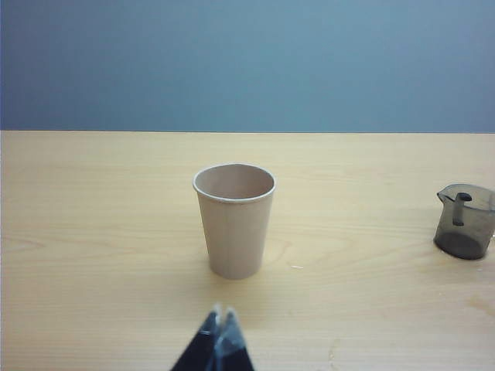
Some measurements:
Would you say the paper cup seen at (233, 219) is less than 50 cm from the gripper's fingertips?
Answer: yep
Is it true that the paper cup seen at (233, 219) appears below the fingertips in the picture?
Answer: nope
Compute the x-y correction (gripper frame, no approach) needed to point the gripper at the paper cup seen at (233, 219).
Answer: 1.0 cm to the left and 8.9 cm down
